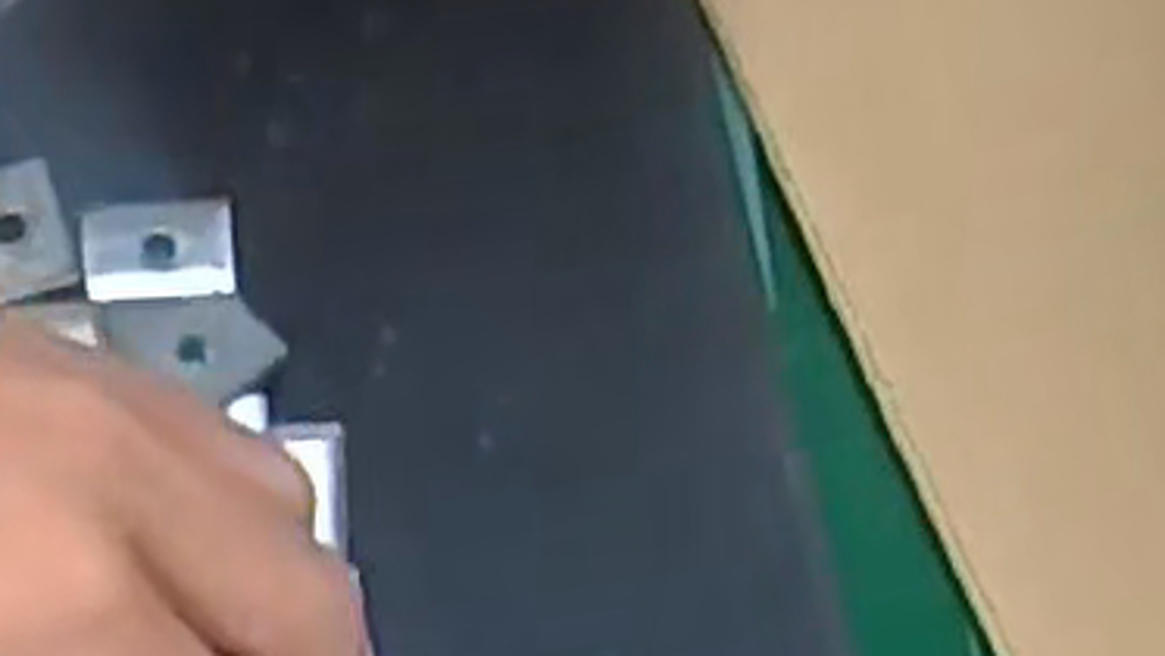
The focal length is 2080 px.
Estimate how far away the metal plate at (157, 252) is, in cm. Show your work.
Edges: (79, 255), (234, 248)
True size ≈ 2.9 cm
Apparent size = √((234 - 79)² + (255 - 248)²) = 155 px
Depth = focal length · true size / apparent size = 2080 · 2.9 / 155 = 38.9 cm
